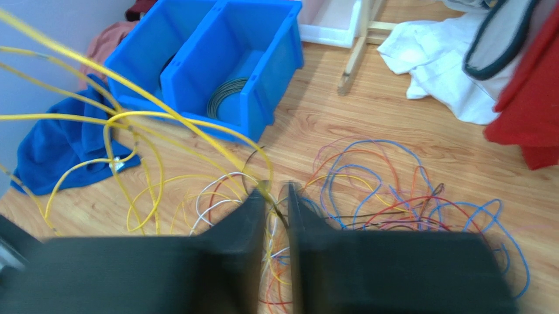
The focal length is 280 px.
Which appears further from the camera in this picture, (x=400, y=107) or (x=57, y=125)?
(x=57, y=125)

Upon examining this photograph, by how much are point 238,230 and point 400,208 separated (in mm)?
347

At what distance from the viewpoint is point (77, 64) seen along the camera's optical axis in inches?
25.86

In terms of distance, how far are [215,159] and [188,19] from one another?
324 millimetres

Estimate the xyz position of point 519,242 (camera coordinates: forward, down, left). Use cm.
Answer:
(32.9, 10.2, -28.8)

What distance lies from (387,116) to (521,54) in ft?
0.725

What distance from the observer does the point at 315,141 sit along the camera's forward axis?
45.5 cm

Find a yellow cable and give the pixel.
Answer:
[122,117]

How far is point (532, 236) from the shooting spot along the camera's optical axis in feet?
1.078

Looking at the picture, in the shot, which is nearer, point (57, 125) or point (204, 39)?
point (204, 39)

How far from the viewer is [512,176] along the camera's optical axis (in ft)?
1.196

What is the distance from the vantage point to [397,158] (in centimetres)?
41.1

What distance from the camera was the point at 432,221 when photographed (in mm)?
360

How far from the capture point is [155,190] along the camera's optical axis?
47.9cm

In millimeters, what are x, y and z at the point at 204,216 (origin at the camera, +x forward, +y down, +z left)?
(436, 93, 110)

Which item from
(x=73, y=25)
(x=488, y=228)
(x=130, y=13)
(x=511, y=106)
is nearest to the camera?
(x=511, y=106)

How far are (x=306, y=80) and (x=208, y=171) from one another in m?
0.243

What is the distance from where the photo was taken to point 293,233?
81 millimetres
